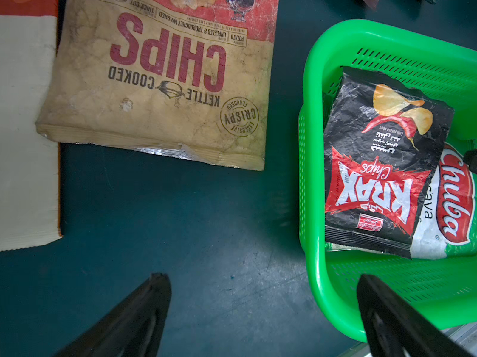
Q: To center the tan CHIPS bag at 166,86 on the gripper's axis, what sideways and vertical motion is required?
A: 0.101 meters left; 0.070 meters up
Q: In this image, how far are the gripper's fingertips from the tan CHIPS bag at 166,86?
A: roughly 0.203 meters
